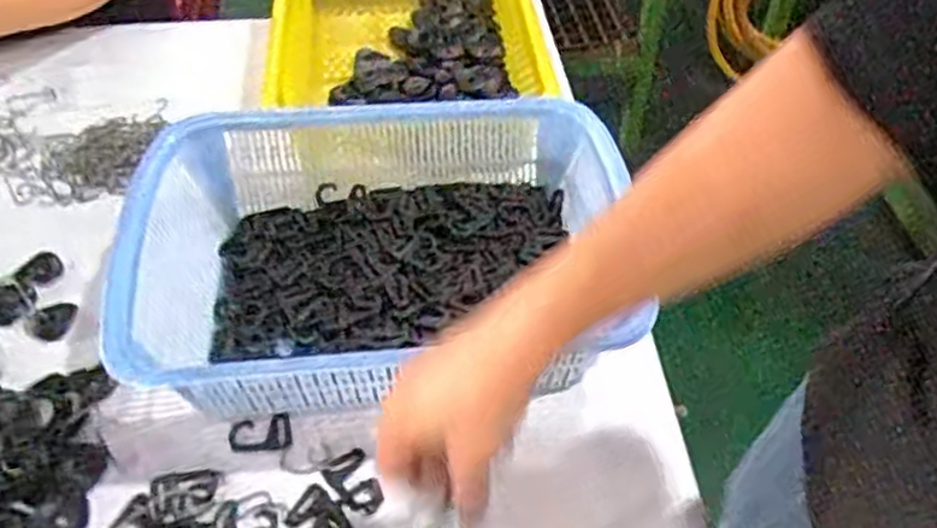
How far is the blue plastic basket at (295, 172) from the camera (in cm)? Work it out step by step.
Endpoints: (101, 327), (656, 304)
True size ≈ 42.9 cm
Size in pixels = √((656 - 101)² + (327 - 304)²) = 555 px
Focal length ≈ 820 px
Distance from the camera = focal length · true size / size in pixels = 820 · 42.9 / 555 = 63.4 cm
